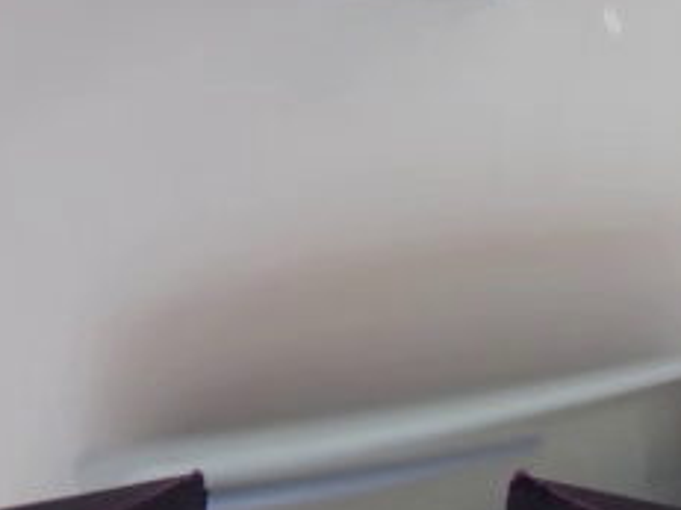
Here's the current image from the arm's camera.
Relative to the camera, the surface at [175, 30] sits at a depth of 30 cm.
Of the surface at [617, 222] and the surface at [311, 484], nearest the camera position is the surface at [311, 484].
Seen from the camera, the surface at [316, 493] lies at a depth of 25 cm.
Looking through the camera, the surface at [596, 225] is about 37 cm away.
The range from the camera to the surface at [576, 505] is 9 cm.
